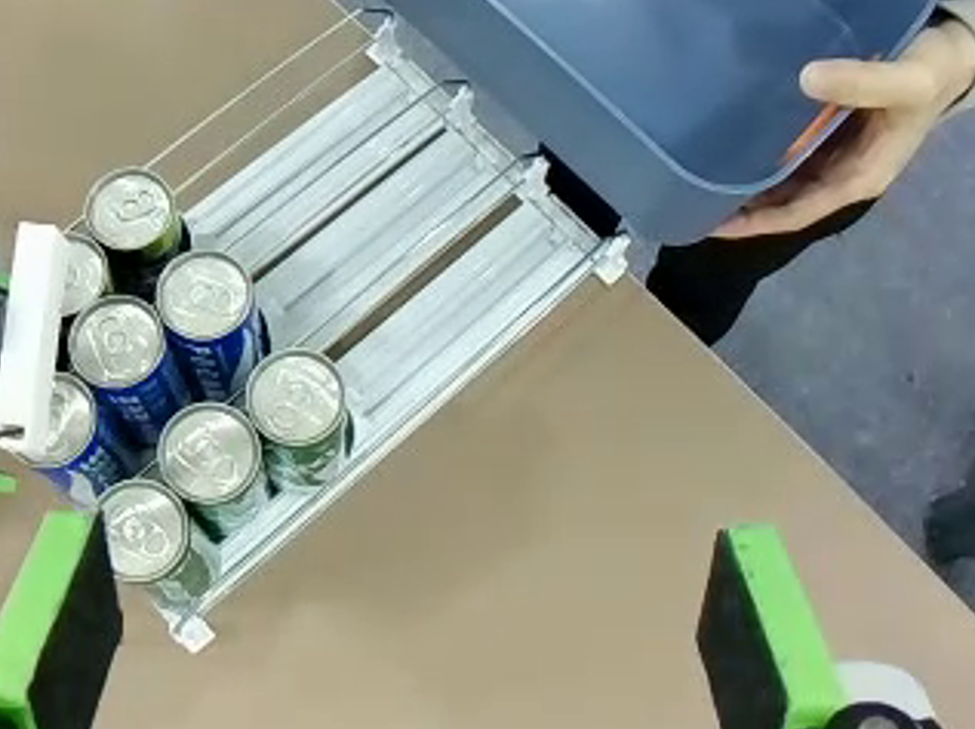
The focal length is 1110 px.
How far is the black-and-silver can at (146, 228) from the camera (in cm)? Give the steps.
True size ≈ 4.5 cm
Edges: (106, 249), (177, 213)
Size in pixels = √((177 - 106)² + (249 - 213)²) = 80 px
Distance = focal length · true size / size in pixels = 1110 · 4.5 / 80 = 62.4 cm
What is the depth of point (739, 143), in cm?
55.1
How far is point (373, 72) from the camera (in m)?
0.802
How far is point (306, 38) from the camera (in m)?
0.815
